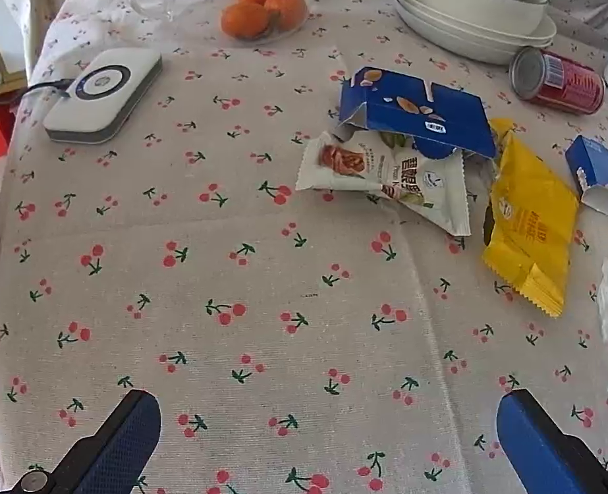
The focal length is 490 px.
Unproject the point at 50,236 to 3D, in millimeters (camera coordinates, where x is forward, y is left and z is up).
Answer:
(194, 142, 9)

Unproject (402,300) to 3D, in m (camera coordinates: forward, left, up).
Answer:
(0.196, -0.049, -0.026)

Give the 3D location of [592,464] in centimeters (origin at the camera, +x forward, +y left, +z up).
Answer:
(5.6, -5.6, -4.2)

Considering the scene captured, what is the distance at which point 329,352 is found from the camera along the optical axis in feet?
0.587

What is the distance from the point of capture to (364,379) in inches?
6.84

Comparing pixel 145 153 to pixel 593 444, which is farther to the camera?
pixel 145 153

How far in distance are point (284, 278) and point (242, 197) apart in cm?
5.5

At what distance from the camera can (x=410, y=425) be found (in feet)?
0.536

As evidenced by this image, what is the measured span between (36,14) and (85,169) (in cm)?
32.1

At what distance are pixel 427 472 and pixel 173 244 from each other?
16.4cm

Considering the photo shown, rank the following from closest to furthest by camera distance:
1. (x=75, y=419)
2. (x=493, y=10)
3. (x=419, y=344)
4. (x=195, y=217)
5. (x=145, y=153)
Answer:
(x=75, y=419), (x=419, y=344), (x=195, y=217), (x=145, y=153), (x=493, y=10)

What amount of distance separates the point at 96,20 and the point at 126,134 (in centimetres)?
18.6

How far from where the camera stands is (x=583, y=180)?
0.776ft

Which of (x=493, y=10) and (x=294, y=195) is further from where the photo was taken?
(x=493, y=10)

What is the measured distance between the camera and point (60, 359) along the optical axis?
0.161m

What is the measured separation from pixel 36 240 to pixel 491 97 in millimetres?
354

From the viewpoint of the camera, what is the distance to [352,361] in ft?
0.582

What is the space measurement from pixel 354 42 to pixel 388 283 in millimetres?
232

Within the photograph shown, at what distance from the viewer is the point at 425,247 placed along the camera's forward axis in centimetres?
21.5

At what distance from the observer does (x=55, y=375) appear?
0.515ft

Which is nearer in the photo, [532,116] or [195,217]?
[195,217]

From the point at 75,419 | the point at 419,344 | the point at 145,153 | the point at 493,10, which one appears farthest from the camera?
the point at 493,10

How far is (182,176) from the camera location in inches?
8.79
